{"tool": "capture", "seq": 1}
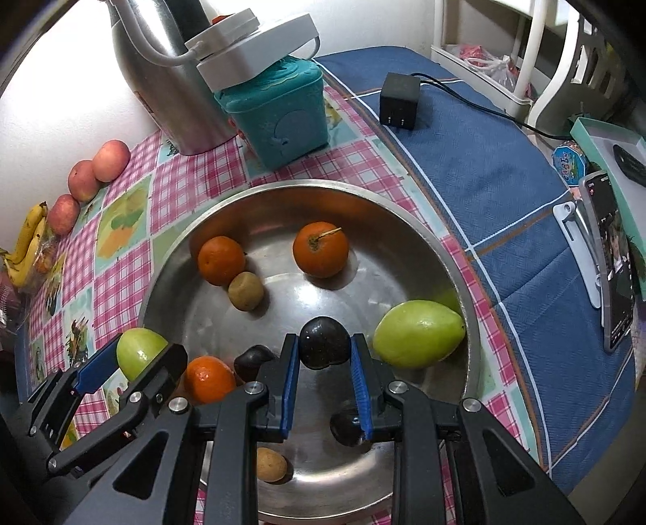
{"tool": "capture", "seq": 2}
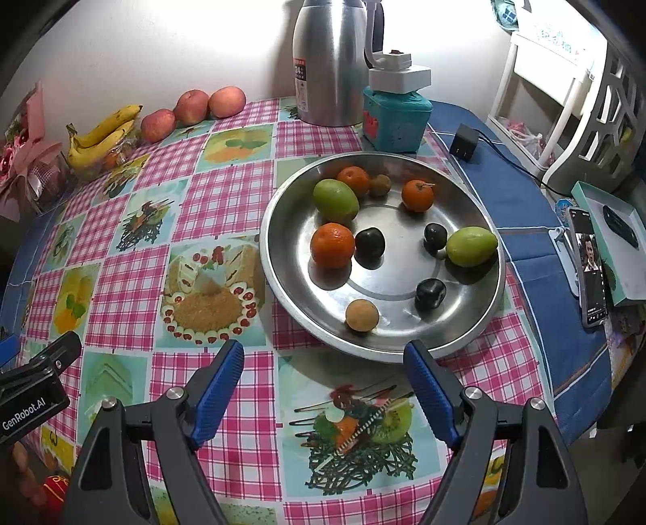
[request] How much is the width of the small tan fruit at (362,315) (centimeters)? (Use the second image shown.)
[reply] 2.7cm or so.
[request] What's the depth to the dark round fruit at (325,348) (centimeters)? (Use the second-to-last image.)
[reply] 11.3cm.
